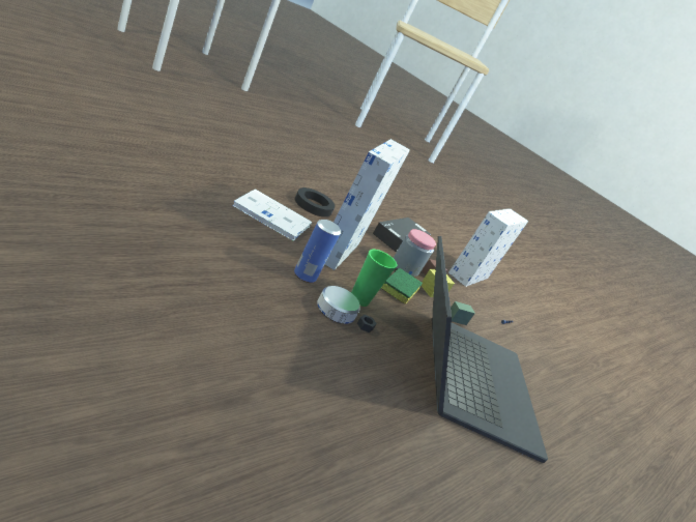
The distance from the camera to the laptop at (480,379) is 1.09 m.
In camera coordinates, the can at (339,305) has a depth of 1.04 m.
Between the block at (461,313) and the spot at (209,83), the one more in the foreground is the block at (461,313).
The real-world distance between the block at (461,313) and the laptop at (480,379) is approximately 0.21 m.
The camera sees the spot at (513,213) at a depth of 1.50 m.
